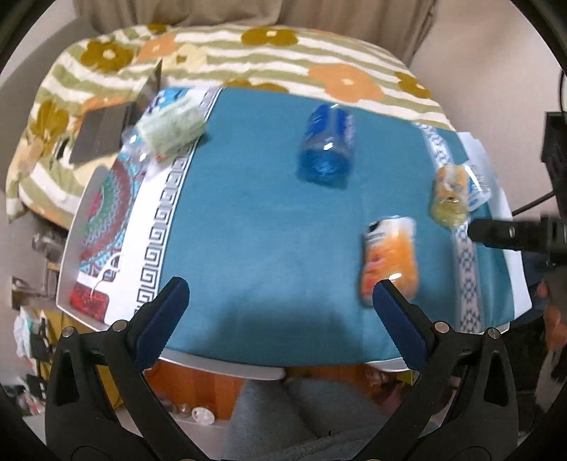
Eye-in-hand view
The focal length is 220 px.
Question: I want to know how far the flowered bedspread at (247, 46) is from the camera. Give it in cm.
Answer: approx. 71.3 centimetres

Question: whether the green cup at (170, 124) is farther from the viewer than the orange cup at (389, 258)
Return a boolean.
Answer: true

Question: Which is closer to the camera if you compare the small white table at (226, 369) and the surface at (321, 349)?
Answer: the small white table at (226, 369)

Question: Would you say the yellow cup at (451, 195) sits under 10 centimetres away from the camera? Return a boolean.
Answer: false

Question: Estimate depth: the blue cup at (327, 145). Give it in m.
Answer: approx. 0.222 metres

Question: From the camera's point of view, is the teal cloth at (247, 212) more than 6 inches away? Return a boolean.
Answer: true

